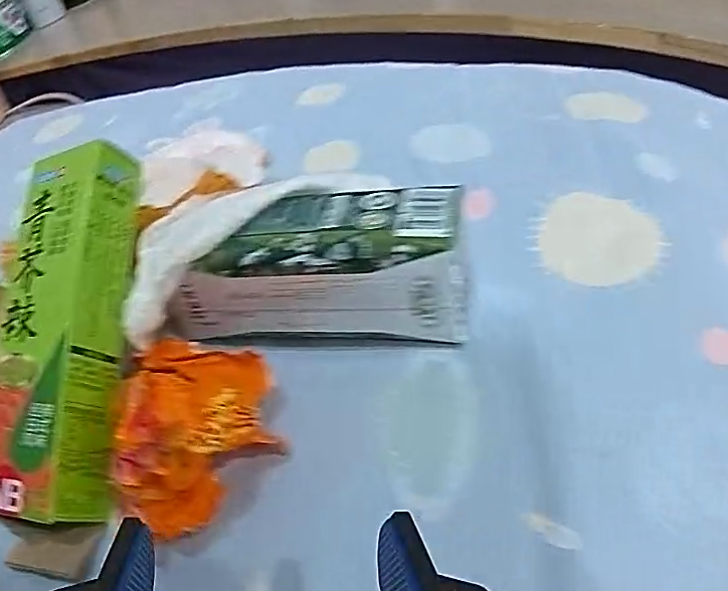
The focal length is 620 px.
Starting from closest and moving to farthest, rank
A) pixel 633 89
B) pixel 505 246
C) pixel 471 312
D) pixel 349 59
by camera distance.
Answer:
pixel 471 312
pixel 505 246
pixel 633 89
pixel 349 59

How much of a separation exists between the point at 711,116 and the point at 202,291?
13.16 inches

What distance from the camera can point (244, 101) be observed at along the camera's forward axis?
44.4cm

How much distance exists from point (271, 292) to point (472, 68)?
276 mm

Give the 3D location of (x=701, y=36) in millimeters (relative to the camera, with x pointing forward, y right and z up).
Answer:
(377, 248, 192)

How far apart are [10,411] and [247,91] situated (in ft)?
1.08

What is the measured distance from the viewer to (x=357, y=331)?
24.1cm

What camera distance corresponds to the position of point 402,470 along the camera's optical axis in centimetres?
20.6

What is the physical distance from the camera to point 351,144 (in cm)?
36.3

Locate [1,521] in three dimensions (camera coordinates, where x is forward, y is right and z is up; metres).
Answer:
(0.208, -0.145, -0.089)

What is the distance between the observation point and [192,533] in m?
0.20

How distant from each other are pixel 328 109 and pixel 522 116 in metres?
0.13

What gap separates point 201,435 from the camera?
0.18 metres

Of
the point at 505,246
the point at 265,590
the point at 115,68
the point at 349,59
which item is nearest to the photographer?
the point at 265,590

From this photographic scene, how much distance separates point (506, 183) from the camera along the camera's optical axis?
0.31 metres

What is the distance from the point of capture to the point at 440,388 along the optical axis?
0.752ft

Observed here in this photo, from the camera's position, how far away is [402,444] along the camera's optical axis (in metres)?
0.21

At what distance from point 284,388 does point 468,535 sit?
9.4 cm

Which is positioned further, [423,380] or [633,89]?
[633,89]

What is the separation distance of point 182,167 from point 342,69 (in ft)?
0.79

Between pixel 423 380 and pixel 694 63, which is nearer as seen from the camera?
pixel 423 380

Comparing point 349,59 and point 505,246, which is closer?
point 505,246

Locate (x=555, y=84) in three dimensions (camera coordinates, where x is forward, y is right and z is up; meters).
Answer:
(0.393, 0.132, 0.144)
